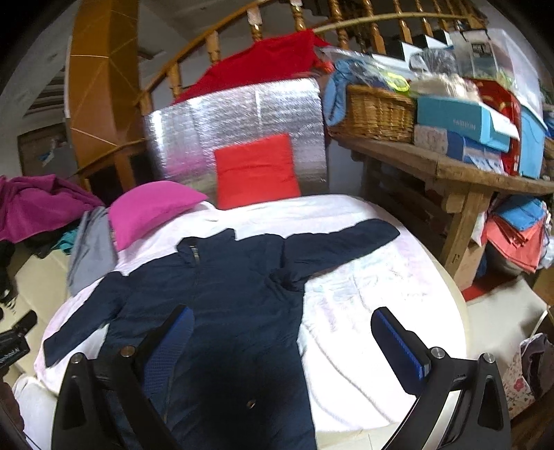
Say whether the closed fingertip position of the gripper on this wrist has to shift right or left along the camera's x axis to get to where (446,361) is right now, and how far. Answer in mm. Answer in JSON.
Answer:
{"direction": "right", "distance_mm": 65}

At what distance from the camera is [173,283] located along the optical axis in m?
0.505

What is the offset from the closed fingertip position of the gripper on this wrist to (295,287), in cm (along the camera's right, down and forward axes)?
(2.9, 4.9, 28.1)

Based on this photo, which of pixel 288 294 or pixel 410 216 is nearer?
pixel 288 294

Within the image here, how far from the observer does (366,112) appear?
0.618 m

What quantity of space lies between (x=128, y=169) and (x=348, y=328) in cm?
119.3

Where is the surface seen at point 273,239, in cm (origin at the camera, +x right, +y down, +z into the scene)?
(-1.9, -1.2, 55.9)

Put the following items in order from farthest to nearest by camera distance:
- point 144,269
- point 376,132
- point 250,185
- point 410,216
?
point 250,185 > point 410,216 > point 376,132 > point 144,269

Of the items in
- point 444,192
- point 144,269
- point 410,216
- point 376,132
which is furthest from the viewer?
point 410,216

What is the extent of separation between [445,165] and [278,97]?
88.8 cm

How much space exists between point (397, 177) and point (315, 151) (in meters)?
0.456

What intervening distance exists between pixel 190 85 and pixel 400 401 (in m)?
1.540

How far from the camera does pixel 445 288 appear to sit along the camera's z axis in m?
0.382

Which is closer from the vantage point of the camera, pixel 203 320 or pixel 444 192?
pixel 203 320

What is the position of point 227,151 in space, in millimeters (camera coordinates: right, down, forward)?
(-279, -486, 1026)

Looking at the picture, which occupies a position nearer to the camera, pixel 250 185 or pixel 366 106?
pixel 366 106

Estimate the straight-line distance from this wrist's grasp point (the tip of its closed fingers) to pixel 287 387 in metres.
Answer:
0.216

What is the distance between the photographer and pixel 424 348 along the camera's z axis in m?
0.067

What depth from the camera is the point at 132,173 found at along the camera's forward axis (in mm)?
901

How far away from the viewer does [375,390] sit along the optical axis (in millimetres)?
249

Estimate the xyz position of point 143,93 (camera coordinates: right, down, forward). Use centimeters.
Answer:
(-81.8, -89.5, 83.2)

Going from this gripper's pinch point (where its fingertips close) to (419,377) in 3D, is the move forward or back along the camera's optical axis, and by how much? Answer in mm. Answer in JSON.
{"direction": "back", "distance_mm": 73}

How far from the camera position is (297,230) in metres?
0.663

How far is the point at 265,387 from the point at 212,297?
0.243 meters

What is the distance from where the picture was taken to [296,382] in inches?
10.40

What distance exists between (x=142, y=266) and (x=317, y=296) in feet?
1.698

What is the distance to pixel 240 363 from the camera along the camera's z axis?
0.299 meters
